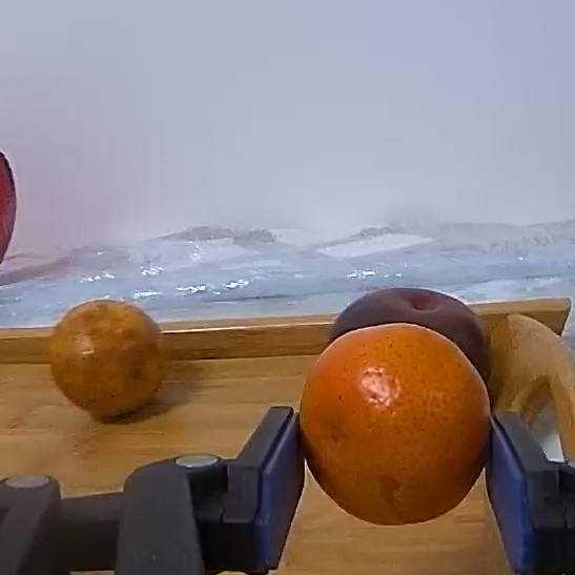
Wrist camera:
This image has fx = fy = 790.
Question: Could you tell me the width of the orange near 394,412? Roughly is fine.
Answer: Maybe 3 cm.

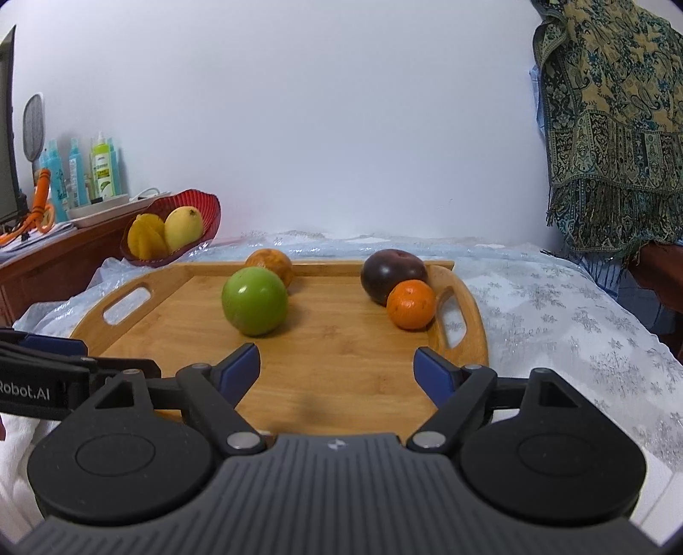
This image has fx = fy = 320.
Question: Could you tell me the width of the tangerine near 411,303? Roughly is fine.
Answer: Maybe 4 cm.

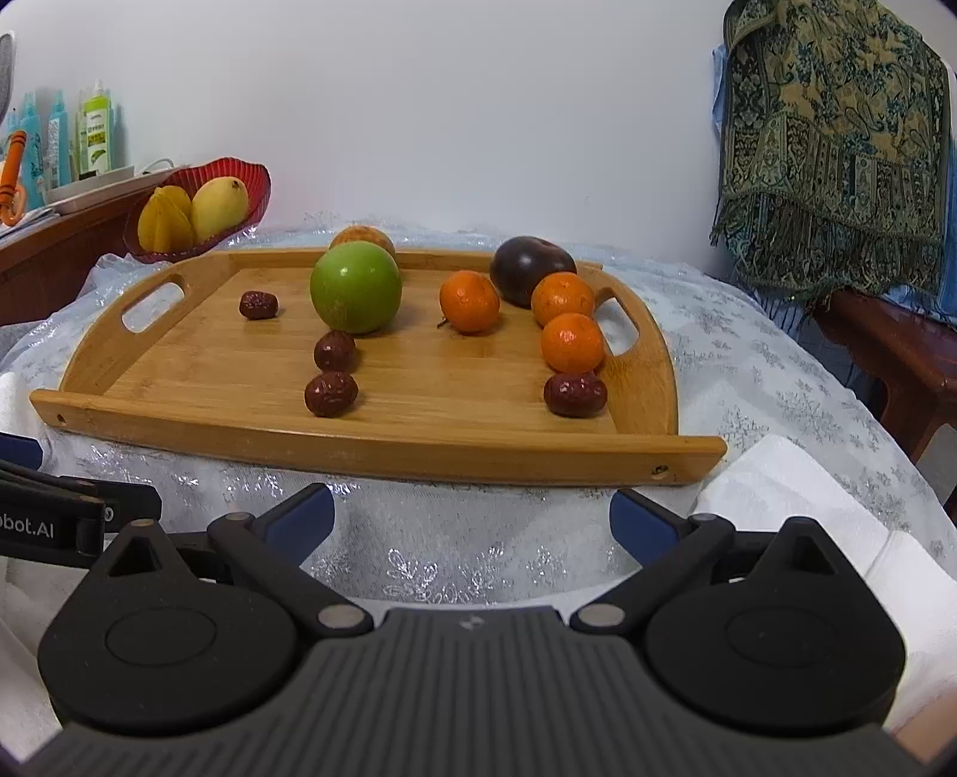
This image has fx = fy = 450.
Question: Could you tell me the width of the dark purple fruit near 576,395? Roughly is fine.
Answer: Maybe 2 cm.

